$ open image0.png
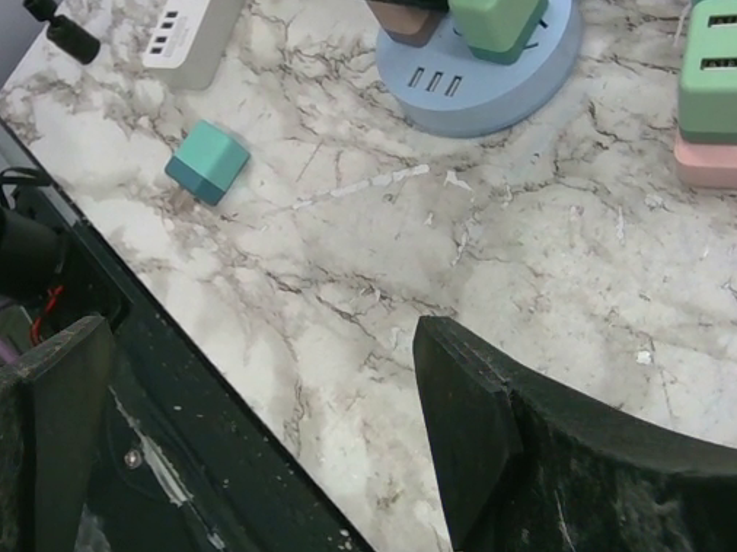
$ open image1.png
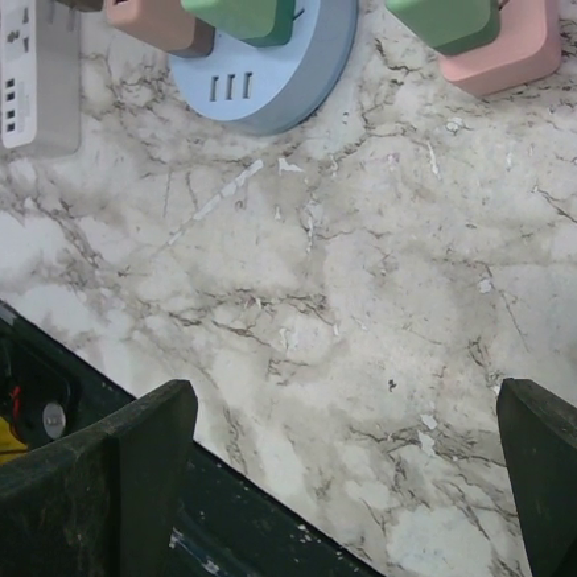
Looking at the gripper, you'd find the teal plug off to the right in this shot.
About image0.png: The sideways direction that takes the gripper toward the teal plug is left.
